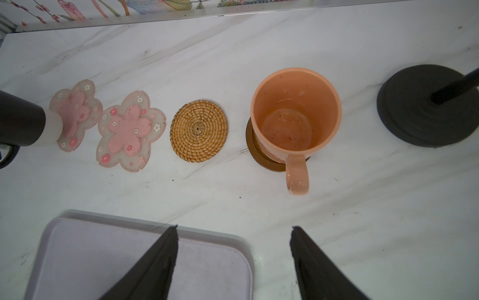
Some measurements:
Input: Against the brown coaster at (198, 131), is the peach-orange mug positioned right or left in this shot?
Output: right
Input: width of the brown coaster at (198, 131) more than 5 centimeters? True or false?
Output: true
